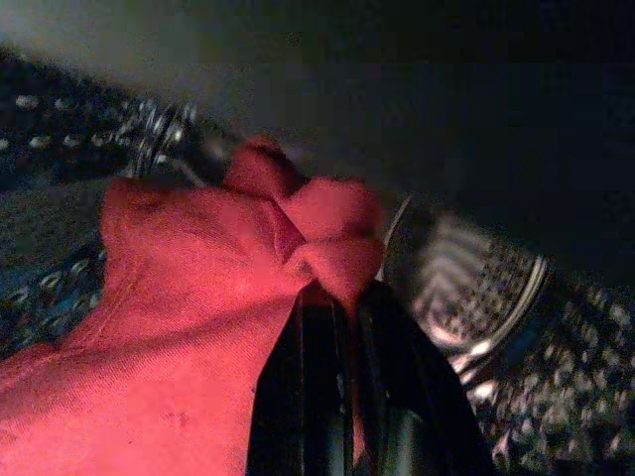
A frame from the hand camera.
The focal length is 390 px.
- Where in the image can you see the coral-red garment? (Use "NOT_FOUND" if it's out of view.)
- 190,298
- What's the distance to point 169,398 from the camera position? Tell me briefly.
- Maybe 11.4 cm.
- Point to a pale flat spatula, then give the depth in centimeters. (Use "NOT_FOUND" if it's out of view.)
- NOT_FOUND
